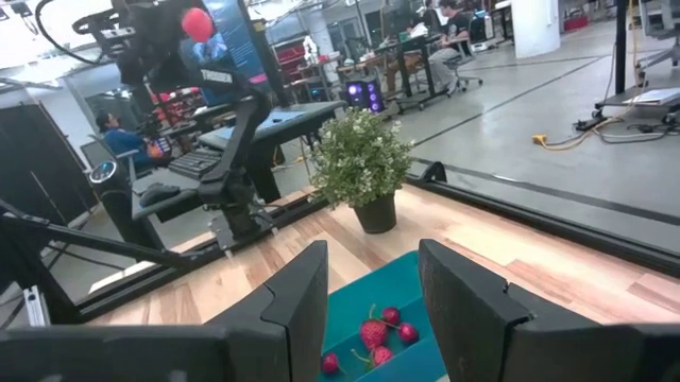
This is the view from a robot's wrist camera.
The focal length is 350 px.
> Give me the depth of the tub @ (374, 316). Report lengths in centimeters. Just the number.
43.2
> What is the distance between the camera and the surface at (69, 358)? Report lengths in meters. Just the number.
0.036
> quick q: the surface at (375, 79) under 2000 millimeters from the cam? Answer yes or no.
no
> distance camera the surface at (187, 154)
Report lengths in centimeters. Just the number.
149.6
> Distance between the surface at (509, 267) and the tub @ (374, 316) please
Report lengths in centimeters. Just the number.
19.4
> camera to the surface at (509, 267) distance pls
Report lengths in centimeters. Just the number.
46.0
